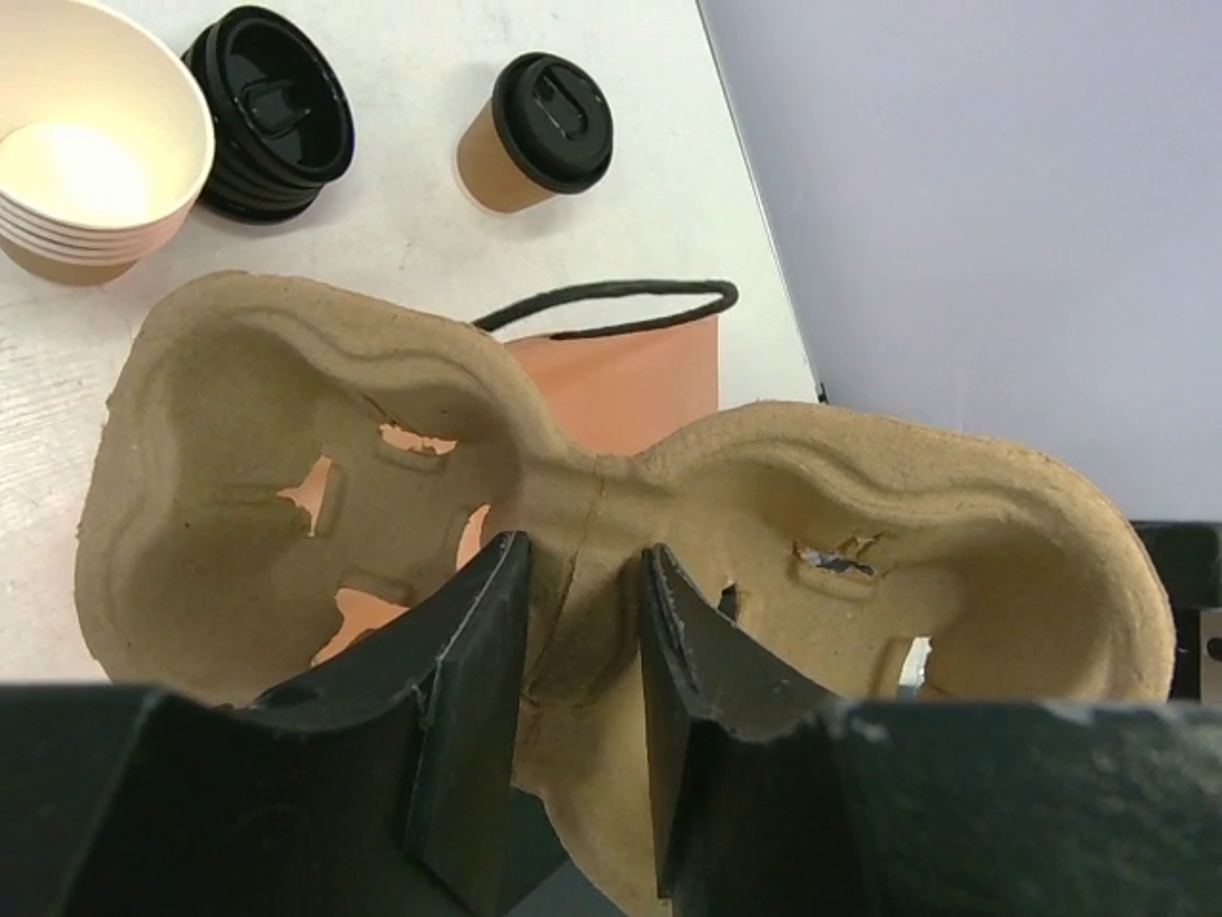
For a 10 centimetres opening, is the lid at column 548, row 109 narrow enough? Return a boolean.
true

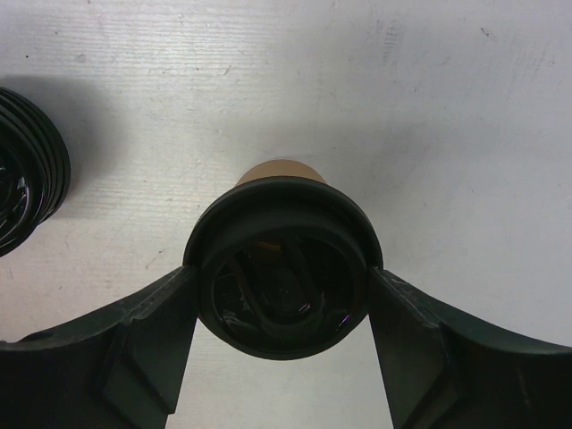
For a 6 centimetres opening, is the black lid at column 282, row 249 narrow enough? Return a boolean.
false

